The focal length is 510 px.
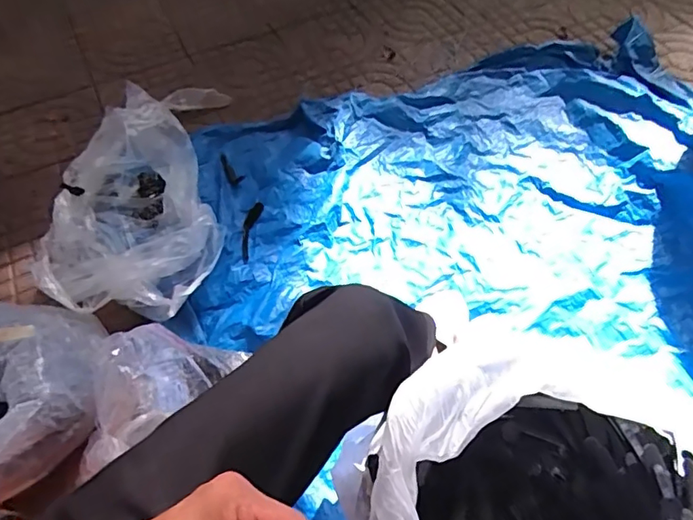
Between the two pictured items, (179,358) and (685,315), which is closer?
(179,358)

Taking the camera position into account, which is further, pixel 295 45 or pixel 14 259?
pixel 295 45

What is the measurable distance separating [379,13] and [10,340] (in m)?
1.320

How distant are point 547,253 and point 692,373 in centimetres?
30.3

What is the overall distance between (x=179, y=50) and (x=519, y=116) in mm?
1043

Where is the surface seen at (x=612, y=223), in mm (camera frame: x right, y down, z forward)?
(521, -71, 1008)

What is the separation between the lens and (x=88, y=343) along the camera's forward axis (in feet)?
2.684

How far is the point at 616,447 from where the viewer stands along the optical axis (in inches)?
17.32

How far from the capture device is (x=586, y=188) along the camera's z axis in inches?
42.25

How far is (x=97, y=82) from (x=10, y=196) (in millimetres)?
389

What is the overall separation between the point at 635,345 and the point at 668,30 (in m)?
1.046

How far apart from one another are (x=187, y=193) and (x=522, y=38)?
103.8 centimetres

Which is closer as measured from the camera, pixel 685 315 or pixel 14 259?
pixel 685 315

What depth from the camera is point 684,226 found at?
98.7cm

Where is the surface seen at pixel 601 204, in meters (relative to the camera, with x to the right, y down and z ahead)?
(0.518, -0.114, 1.043)

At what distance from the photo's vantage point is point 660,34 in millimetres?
1425

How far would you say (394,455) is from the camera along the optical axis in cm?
36.5

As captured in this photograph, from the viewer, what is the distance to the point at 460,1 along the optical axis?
1.554m

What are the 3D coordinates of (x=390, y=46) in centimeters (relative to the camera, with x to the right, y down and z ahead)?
(11.7, -57.6, 138.5)

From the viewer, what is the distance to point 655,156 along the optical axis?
1.033 meters

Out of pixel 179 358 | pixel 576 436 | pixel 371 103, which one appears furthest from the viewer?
pixel 371 103

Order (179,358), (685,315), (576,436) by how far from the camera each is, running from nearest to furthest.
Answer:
1. (576,436)
2. (179,358)
3. (685,315)

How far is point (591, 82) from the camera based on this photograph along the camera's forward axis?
1208mm
